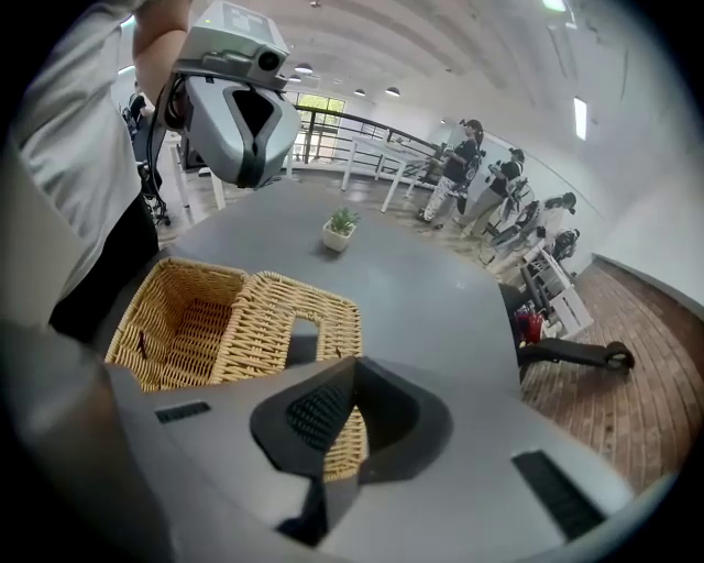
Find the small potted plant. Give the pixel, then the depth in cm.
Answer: (340, 229), 30.7 cm
